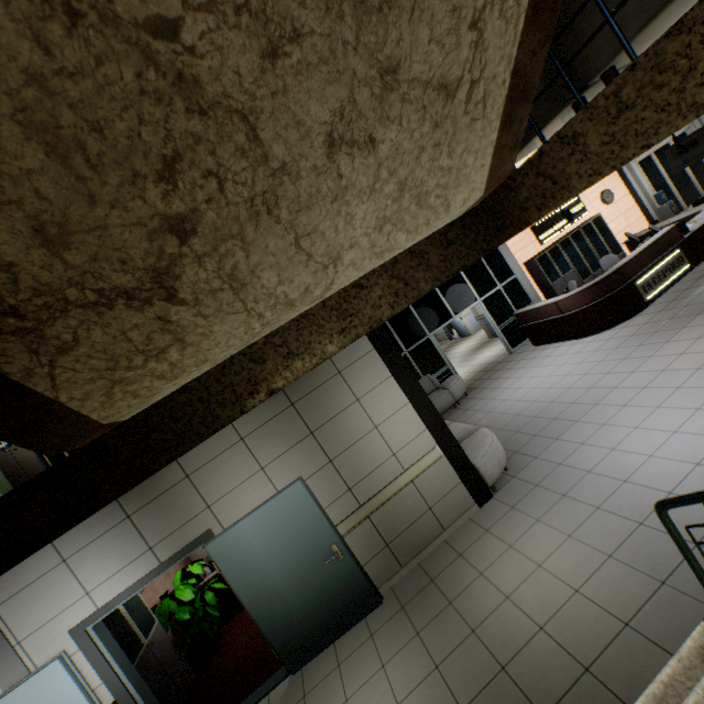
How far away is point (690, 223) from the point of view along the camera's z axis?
9680mm

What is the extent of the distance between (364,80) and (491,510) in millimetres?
5527

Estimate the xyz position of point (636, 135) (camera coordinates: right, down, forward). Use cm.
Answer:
(112, -85, 139)

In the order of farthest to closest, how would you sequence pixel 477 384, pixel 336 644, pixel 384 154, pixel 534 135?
1. pixel 477 384
2. pixel 336 644
3. pixel 534 135
4. pixel 384 154

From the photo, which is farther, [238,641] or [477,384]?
[477,384]

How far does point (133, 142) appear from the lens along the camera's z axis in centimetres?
92

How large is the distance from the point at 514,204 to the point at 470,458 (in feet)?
14.8

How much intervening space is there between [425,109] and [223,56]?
0.81 meters

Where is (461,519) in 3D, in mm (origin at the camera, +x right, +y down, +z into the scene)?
(1651, 2530, 5309)

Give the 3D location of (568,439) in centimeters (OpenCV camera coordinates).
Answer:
(345, 140, 562)

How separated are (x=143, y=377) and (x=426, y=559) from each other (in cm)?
500

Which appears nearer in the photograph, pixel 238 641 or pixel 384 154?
pixel 384 154

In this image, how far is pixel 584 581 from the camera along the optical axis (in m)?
3.44

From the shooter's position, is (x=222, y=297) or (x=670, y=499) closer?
(x=222, y=297)

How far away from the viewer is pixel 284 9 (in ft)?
3.01

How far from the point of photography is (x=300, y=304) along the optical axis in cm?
174

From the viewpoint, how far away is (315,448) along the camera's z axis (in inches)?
197

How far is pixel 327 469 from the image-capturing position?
500 cm

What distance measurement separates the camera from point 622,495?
4074mm

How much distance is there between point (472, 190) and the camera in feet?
6.37

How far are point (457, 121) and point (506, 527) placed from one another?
16.0ft

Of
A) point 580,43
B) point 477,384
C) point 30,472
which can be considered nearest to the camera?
point 580,43

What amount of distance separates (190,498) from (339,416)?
7.28 feet
